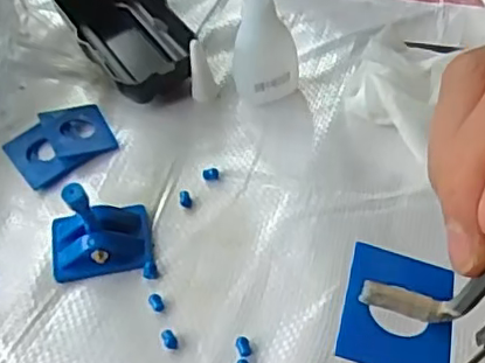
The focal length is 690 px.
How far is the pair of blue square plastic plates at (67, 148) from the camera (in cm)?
36.3
